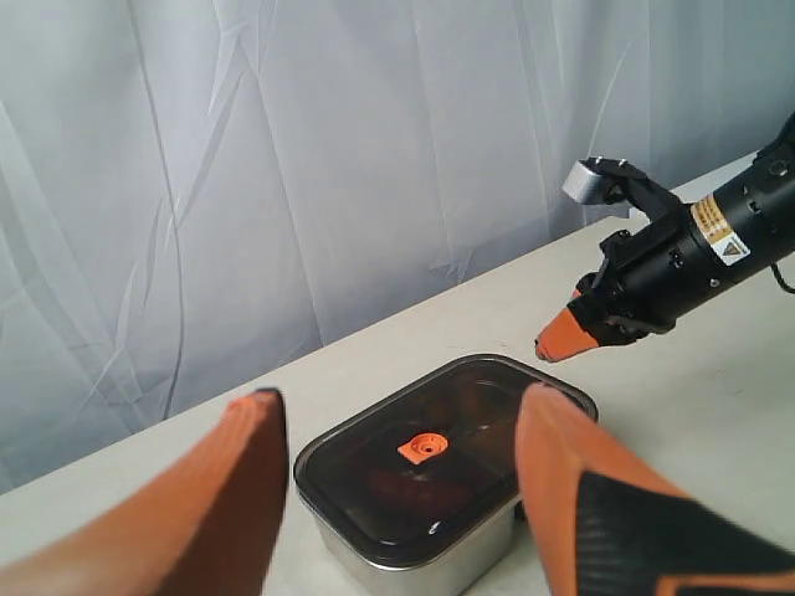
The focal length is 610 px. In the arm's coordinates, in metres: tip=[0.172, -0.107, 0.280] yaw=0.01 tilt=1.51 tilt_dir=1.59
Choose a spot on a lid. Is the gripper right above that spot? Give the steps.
Lid: pixel (417, 468)
Where the gripper would land: below the picture
Error right in the picture ≈ -0.009 m
Error up in the picture ≈ 0.267 m
Picture right, in the arm's axes = (cos(yaw), sin(yaw)) = (cos(0.01), sin(0.01)) = (1.000, 0.010)
Picture up, in the arm's axes = (-sin(yaw), cos(yaw)) = (-0.010, 1.000)
Move = error right * picture right + error up * picture up = -0.009 * (1.000, 0.010) + 0.267 * (-0.010, 1.000) = (-0.012, 0.267) m
Goal = tip + move = (0.172, -0.107) + (-0.012, 0.267) = (0.160, 0.160) m
Distance to move = sqrt((-0.012)^2 + 0.267^2) = 0.267 m
Lined up (within 0.02 m)? 0.267 >= 0.02, so no
